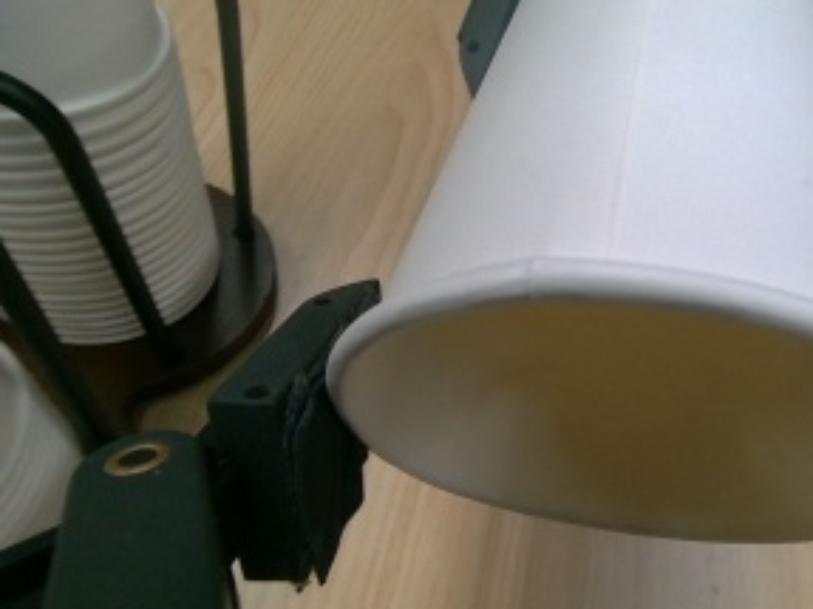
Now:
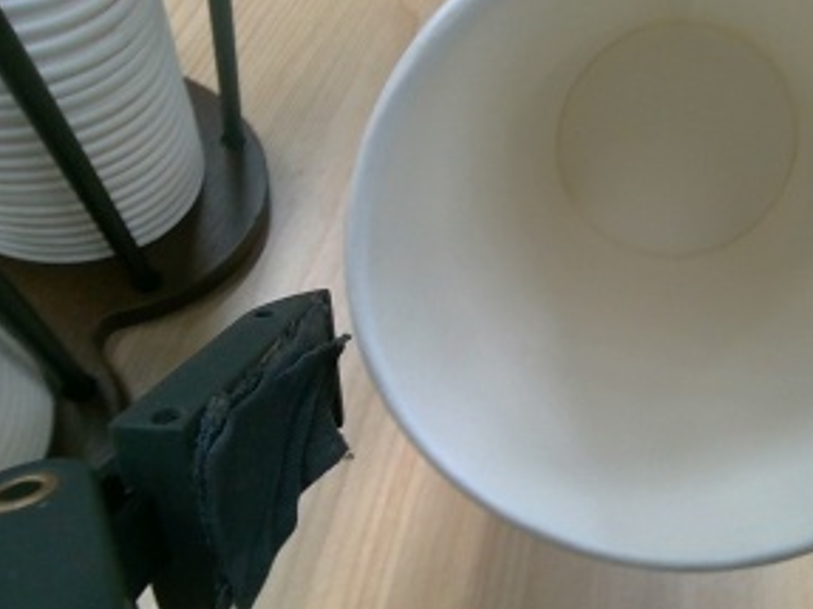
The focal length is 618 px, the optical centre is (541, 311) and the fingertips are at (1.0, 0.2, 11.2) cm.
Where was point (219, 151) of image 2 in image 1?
[232, 242]
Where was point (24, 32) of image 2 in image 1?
[91, 152]
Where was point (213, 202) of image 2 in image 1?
[227, 286]
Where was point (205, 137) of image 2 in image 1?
[220, 230]
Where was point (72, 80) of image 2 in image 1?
[121, 187]
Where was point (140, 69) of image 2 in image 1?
[172, 176]
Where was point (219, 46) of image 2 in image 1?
[236, 157]
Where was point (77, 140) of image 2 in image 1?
[123, 236]
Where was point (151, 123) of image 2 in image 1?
[179, 220]
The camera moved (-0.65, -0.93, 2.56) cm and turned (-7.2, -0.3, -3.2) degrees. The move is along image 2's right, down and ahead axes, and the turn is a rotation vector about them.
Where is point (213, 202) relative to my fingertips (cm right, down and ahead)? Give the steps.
In image 1: (227, 286)
Lens distortion: small, but the parallax is too slight for a reliable depth
Depth ≈ 21.5 cm
Right of the camera = (x − centre x) × depth / focal length = (213 − 541) × 21.5 / 618 = -11.4 cm
Down from the camera = (y − centre y) × depth / focal length = (202 − 311) × 21.5 / 618 = -3.8 cm
Offset = (right, down, depth) − fingertips = (-11.4, -3.8, 21.5) − (1.0, 0.2, 11.2) = (-12.4, -4.0, 10.3) cm
Would the fingertips close on that exact spot? no
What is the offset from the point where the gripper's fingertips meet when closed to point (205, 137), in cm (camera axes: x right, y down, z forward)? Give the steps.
In image 1: (220, 230)
Lens distortion: small
Corrected for the turn = (220, 230) rotated by (7.2, 0.3, 3.2) degrees = (223, 131)
Disparity in x = 223 − 205 = 18 px
Pixels from centre = 223 − 541 = -318 px
Depth = (focal length × move right − pixels from centre × move ahead) / disparity = (618 × (-0.65) − (-318) × 2.56) / 18 = (-401.7 − (-814.08)) / 18 = 412.38 / 18 = 22.9 cm
Right of the camera ≈ -12.6 cm
Down from the camera ≈ -6.5 cm
Offset = (right, down, depth) − fingertips = (-12.6, -6.5, 22.9) − (1.0, 0.2, 11.2) = (-13.6, -6.7, 11.7) cm
Would the fingertips close on that exact spot? no
